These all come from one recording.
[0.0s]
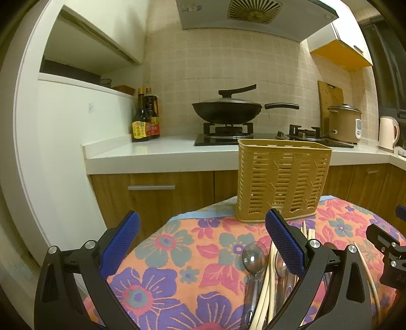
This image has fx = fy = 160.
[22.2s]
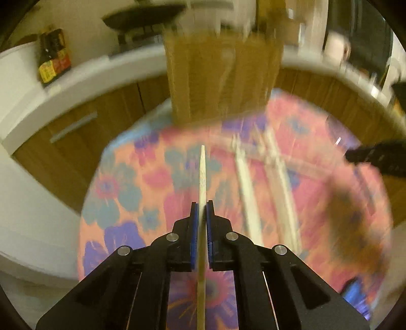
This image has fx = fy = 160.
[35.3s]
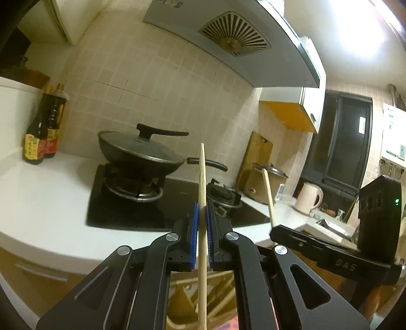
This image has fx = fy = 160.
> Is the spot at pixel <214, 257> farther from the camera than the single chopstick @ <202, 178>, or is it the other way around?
The single chopstick @ <202, 178>.
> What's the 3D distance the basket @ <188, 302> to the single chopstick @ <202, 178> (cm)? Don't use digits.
Nineteen centimetres.
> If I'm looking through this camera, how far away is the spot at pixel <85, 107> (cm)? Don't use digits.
Fifty-three centimetres.
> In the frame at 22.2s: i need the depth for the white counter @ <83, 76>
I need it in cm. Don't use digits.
Nineteen centimetres.
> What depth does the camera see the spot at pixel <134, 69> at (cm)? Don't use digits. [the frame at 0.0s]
Eighty centimetres.
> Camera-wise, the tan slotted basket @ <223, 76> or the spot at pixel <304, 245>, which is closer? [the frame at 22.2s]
The spot at pixel <304, 245>.
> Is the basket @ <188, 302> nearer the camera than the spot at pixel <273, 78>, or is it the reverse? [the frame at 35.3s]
The basket @ <188, 302>.
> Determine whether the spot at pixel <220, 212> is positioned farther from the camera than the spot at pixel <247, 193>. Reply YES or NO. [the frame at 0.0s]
YES.
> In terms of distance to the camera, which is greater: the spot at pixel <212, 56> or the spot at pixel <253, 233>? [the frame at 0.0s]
The spot at pixel <212, 56>.
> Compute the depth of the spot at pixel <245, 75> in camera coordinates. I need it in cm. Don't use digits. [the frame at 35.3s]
Eighty-nine centimetres.
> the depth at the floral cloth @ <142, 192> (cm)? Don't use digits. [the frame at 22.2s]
Seventeen centimetres.
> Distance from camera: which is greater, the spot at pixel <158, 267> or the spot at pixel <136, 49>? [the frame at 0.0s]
The spot at pixel <136, 49>.
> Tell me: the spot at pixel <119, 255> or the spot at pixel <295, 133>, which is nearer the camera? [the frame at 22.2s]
The spot at pixel <119, 255>.
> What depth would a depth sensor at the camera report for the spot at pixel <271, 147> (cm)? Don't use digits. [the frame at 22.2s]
Twenty-two centimetres.
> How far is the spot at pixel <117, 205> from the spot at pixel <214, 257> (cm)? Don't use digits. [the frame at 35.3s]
Thirty-eight centimetres.
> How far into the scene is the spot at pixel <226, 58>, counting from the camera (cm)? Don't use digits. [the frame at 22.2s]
Sixteen centimetres.
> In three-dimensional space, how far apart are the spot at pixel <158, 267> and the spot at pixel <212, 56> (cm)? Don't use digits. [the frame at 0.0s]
One hundred seven centimetres.
